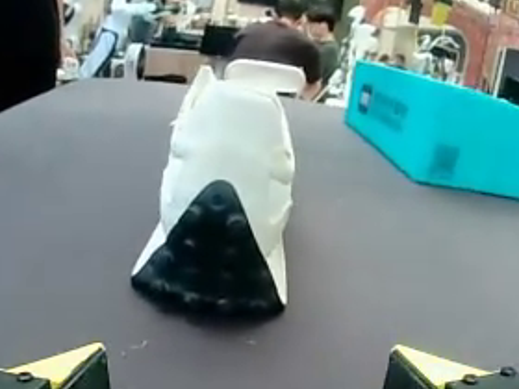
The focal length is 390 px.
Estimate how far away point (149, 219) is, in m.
0.303
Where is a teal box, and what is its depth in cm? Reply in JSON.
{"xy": [451, 136], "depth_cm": 47.0}
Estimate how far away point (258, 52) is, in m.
1.985
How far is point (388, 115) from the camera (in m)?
0.591
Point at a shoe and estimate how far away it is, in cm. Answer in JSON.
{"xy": [212, 260], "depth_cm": 19.2}
